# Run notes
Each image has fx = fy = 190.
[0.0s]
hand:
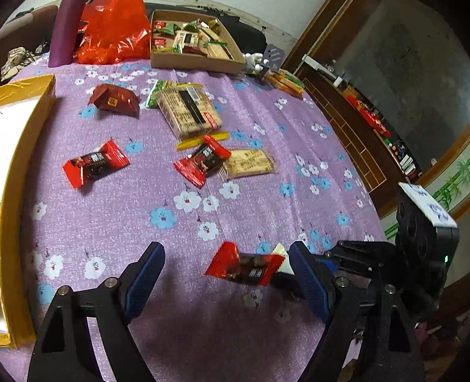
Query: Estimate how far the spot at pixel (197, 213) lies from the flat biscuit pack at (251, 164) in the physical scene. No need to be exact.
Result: Approx. 4 in
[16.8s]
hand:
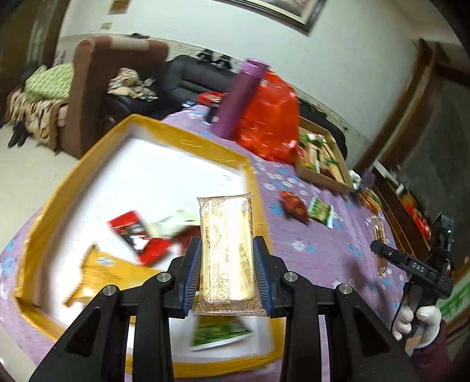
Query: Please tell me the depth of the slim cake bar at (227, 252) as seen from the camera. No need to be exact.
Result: Approx. 4 in
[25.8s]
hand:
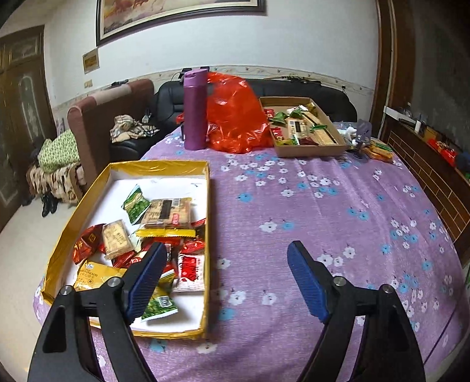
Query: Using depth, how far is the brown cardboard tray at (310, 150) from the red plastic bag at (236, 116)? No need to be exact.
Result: Approx. 8 in
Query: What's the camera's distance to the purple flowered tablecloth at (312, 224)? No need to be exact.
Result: Approx. 12 in
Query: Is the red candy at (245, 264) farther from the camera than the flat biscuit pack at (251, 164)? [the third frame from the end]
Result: No
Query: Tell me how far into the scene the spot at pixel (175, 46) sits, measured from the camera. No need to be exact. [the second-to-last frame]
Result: Approx. 53 in
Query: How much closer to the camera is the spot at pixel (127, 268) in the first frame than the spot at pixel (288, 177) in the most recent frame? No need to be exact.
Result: 13 in
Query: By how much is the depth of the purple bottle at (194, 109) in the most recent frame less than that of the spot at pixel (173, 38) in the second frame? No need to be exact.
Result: 34 in
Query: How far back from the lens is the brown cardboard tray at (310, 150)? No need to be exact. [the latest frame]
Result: Approx. 17 in
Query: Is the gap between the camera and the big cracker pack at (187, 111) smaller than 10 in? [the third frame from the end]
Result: Yes
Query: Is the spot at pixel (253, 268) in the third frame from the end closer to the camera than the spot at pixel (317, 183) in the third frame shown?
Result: Yes
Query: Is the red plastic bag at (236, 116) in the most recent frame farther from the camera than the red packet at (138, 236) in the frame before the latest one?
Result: Yes
